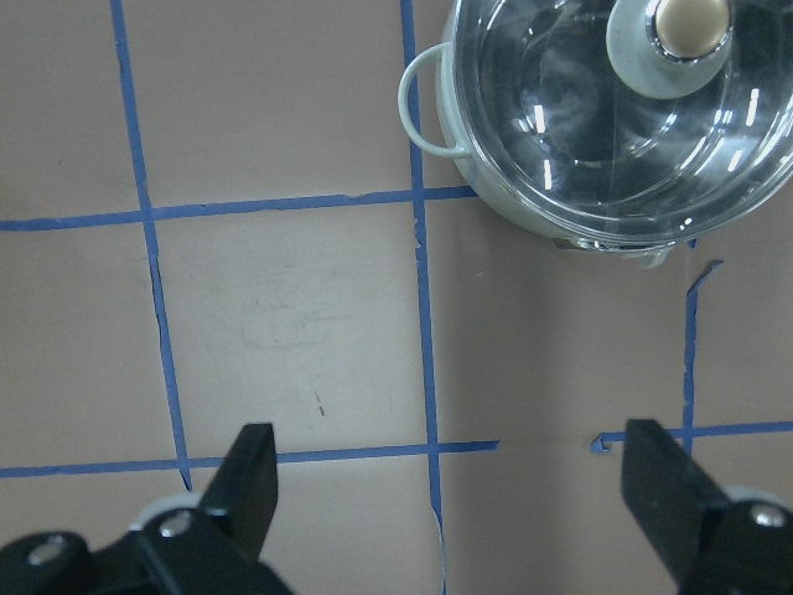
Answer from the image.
- My fingers need to get to the lid. Left or right, up or down, forward or back, by how much each, in inches?
- 6.1 in to the right; 4.1 in up; 12.0 in forward
